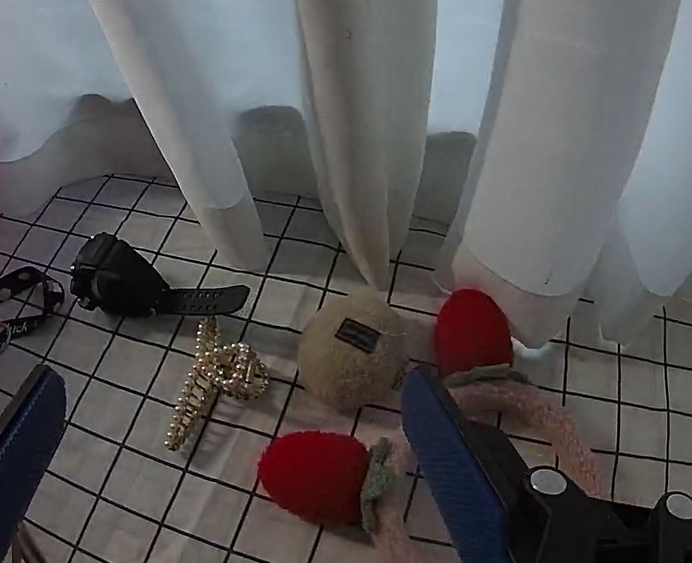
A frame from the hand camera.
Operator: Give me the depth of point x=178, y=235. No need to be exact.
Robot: It's 41 centimetres away.
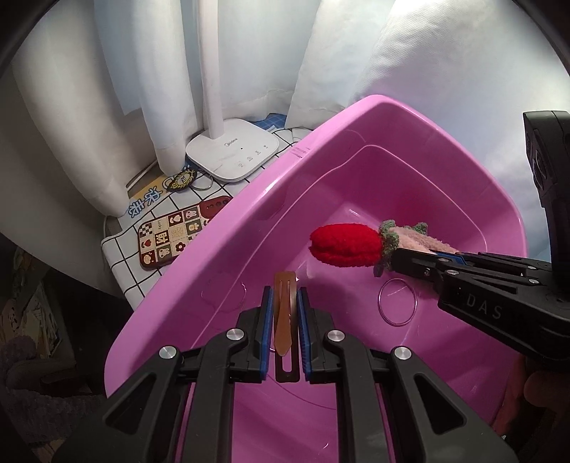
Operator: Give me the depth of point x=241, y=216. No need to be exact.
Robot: It's 11 centimetres away.
